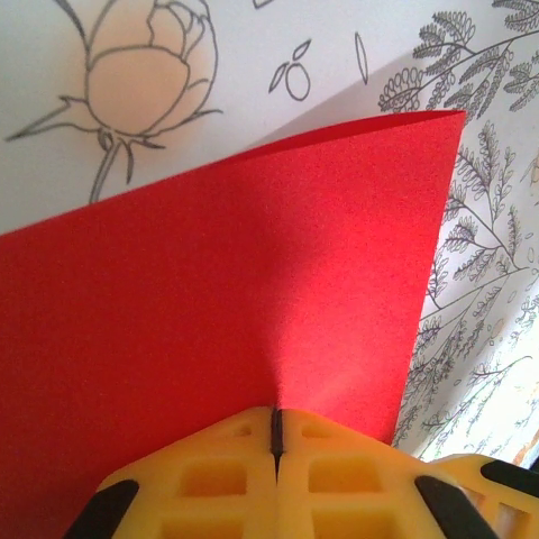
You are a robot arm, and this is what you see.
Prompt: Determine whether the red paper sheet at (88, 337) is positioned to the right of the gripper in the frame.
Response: no

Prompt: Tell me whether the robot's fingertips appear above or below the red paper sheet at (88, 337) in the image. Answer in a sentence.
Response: In the image, the robot's fingertips are below the red paper sheet at (88, 337).

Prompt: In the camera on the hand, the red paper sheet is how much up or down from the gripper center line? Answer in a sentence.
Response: In the gripper's frame, the red paper sheet sits relative to its pointing line, up or down, at 3.8 centimetres up.

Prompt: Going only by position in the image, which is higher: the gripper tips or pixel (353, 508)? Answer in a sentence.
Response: In the image, the gripper tips appear higher than pixel (353, 508).

